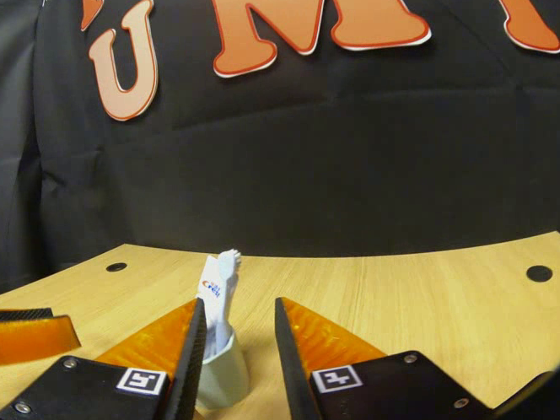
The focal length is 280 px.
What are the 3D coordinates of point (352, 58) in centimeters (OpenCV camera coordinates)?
(11.9, -24.7, 33.0)

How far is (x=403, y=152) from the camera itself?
0.36 m

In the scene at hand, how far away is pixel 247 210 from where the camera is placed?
495mm

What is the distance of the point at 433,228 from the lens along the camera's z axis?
15.43 inches

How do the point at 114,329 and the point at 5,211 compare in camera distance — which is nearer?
the point at 114,329

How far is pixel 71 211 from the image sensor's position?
59.0 centimetres

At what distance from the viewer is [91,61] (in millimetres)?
487

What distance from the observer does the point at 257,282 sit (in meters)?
0.42

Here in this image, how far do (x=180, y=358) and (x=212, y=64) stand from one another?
484mm

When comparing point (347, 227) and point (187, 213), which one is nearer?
point (347, 227)

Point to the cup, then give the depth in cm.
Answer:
[226,376], 16.7 cm

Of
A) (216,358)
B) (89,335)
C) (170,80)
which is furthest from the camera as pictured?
(170,80)

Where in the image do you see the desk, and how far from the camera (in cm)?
[435,304], 27.7 cm

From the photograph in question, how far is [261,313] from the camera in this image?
33.1 centimetres

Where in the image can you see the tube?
[213, 296]

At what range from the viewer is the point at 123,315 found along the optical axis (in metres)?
0.33

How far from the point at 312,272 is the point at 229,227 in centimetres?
19.8

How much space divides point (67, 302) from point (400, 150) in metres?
0.63

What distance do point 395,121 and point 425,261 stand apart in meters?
0.25

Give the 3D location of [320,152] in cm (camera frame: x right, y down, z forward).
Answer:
(6.5, -10.1, 41.0)
